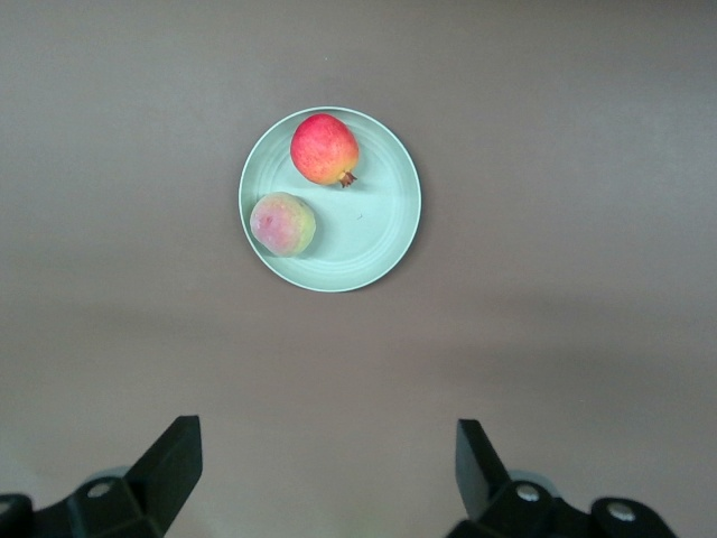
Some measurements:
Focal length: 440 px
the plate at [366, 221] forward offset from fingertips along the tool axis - 40.3 cm
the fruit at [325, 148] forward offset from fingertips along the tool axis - 32.9 cm
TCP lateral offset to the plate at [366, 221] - 2.2 cm right
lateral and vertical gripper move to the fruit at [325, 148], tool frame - 2.5 cm left, then 15.6 cm up
